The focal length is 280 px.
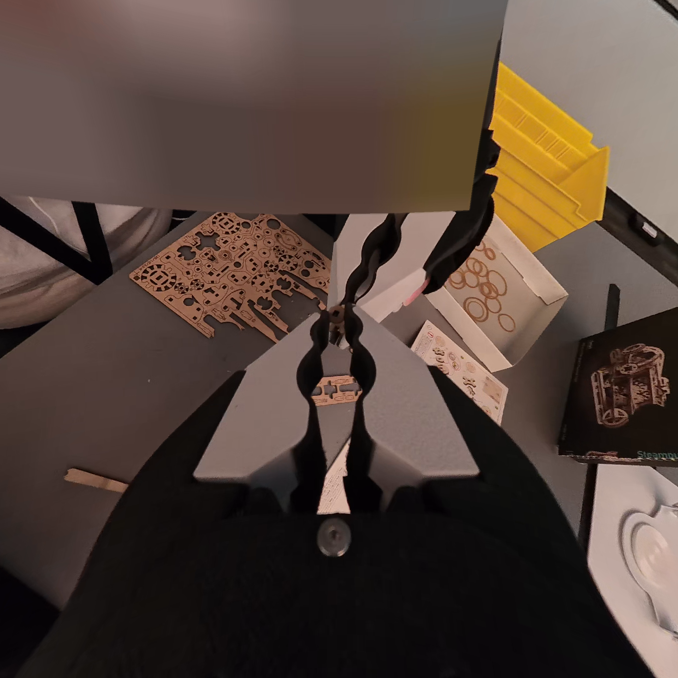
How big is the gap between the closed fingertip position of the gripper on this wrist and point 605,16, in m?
2.85

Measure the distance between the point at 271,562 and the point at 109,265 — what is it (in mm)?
350

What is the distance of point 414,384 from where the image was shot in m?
0.09

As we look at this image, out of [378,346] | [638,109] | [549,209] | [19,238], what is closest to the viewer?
[378,346]

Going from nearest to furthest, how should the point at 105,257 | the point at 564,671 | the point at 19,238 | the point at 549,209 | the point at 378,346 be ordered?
the point at 564,671 < the point at 378,346 < the point at 19,238 < the point at 105,257 < the point at 549,209

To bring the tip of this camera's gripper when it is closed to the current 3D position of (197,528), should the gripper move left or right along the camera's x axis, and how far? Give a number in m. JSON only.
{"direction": "left", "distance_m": 0.026}

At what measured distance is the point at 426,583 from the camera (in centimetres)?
4.5

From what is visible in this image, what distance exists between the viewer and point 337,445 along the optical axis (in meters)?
0.28

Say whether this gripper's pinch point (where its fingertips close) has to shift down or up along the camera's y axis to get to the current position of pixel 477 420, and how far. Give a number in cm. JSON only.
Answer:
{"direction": "down", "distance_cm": 3.5}

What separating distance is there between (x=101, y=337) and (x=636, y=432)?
0.53m

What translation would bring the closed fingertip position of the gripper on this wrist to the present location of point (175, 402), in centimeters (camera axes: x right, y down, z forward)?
(-14.5, 7.0, 10.2)

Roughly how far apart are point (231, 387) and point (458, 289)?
0.39 metres

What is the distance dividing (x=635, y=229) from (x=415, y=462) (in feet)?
10.59

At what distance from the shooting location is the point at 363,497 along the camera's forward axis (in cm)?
27.1

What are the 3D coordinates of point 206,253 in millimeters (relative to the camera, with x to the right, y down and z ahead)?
(-144, -93, 307)

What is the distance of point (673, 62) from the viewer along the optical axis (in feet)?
5.44

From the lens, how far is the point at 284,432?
2.92 inches

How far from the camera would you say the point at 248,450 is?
7.0cm

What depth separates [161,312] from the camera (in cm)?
27.6

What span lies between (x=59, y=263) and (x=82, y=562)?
248 millimetres

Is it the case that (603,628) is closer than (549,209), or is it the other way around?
(603,628)

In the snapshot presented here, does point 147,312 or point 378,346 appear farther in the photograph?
point 147,312

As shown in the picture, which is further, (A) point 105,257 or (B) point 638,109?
(B) point 638,109

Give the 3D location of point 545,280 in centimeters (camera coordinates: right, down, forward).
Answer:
(31.4, -8.9, 43.3)

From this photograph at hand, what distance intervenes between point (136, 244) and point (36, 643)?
0.35 metres

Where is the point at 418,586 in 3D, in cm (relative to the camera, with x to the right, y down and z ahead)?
(1.2, 3.9, 4.4)

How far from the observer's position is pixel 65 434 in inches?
8.84
